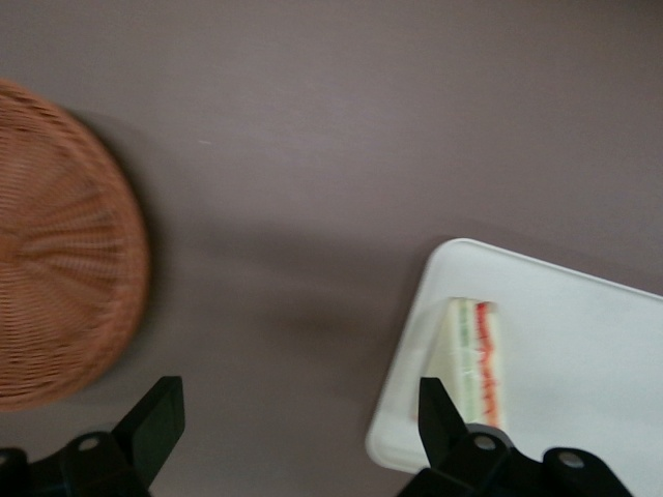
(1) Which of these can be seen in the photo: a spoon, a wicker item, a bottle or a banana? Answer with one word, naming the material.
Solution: Wicker
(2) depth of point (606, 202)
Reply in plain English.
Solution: Close to 406 mm.
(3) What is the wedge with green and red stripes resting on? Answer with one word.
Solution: Tray
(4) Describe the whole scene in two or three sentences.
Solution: A round, reddish-brown wicker item lies at the left on a plain greyish surface, partly cut off by the edge of the photo. At the right is a white tray with rounded corners, holding what looks like a sandwich wedge with green and red filling. Two black gripper fingers reach in from the bottom edge.
